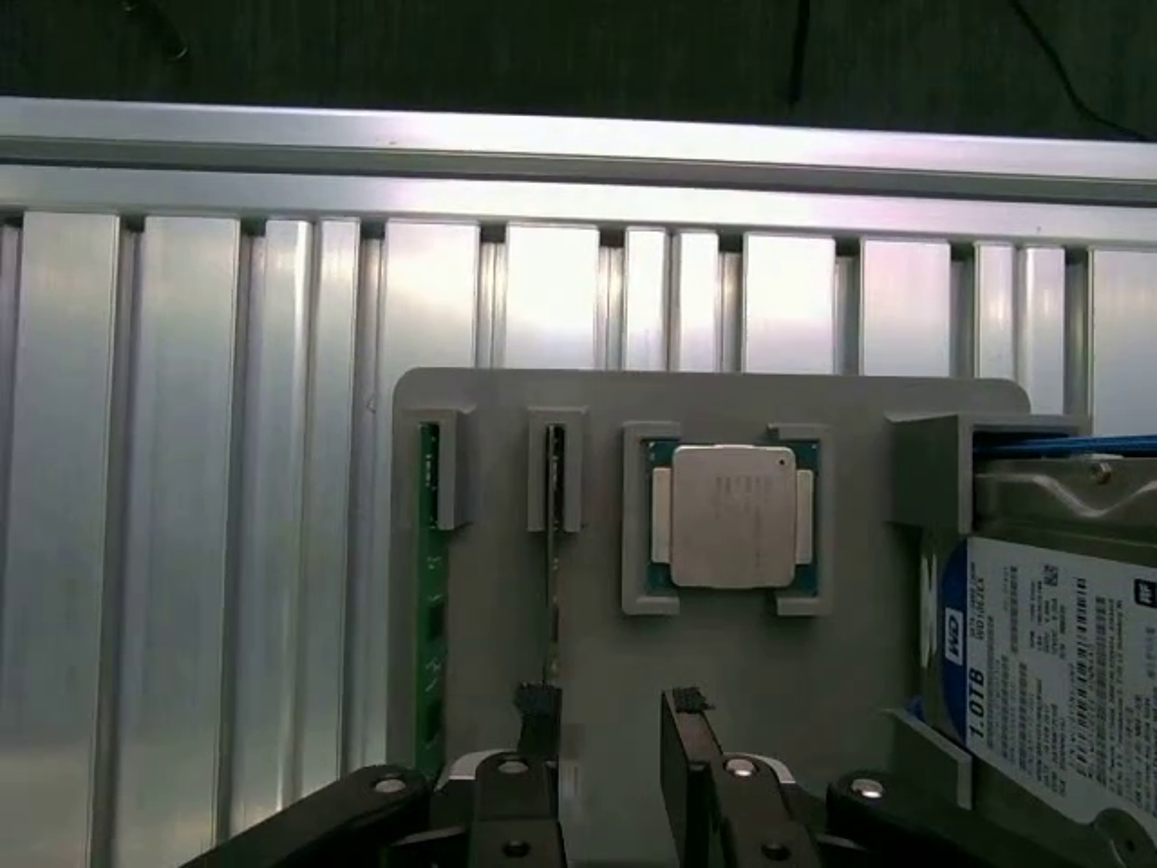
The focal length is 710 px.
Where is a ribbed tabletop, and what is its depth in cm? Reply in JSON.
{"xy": [183, 509], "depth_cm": 22.7}
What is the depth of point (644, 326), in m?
0.236
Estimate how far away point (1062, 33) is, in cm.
113.2
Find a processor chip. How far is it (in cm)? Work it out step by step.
Location: (727, 518)
Edges: (733, 445), (733, 588)
Size in the image = 588 - 445 = 143 px
Real size: about 4.3 cm
Depth = focal length * real size / size in the image = 710 * 4.3 / 143 = 21.3 cm
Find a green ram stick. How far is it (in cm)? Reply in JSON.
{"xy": [431, 617], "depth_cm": 21.0}
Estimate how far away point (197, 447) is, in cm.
22.8
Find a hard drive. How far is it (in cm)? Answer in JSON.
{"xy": [1058, 679], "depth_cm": 16.1}
